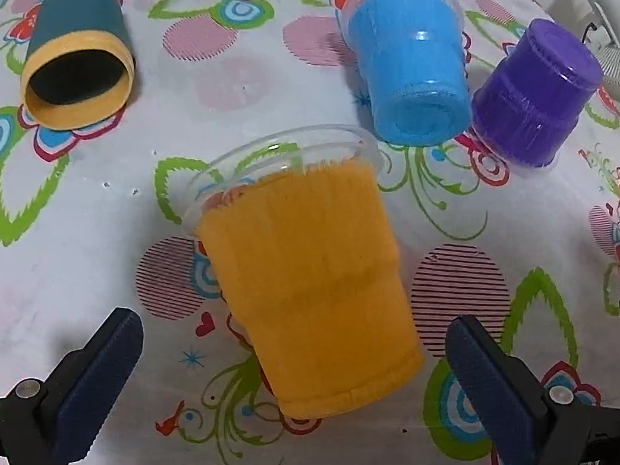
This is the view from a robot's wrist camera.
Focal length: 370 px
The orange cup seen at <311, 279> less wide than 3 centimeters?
nope
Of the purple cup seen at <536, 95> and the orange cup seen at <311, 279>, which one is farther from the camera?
My answer is the purple cup.
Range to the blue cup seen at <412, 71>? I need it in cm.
The blue cup seen at <412, 71> sits about 16.1 centimeters away.
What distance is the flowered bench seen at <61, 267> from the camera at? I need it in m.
Roughly 0.151 meters.
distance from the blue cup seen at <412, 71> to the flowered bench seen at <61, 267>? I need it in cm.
Straight line: 19.6 centimeters.
